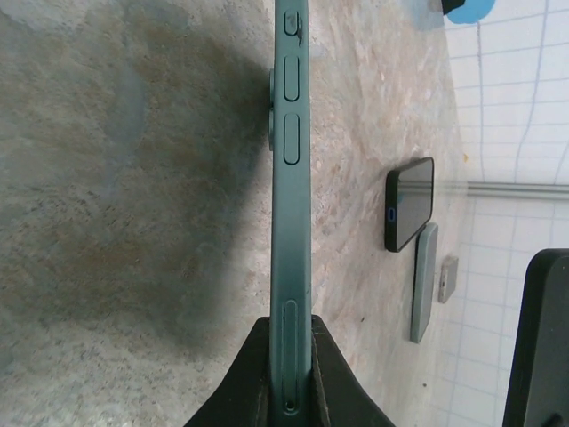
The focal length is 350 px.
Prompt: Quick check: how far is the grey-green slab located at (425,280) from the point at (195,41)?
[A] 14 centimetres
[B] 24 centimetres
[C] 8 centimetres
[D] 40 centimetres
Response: [D]

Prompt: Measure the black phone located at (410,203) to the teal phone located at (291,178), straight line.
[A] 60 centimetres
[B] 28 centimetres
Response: [B]

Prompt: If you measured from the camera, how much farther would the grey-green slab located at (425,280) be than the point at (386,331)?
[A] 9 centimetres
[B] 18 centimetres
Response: [A]

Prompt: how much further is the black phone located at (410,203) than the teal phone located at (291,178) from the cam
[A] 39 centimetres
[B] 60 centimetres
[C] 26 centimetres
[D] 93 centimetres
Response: [C]

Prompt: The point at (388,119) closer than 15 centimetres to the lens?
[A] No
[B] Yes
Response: [A]

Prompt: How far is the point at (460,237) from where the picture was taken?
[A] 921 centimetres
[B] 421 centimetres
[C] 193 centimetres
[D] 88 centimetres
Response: [D]

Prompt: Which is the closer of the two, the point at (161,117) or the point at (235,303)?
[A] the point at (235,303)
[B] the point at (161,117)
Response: [B]

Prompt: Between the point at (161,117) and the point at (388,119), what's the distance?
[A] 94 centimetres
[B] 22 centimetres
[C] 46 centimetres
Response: [B]

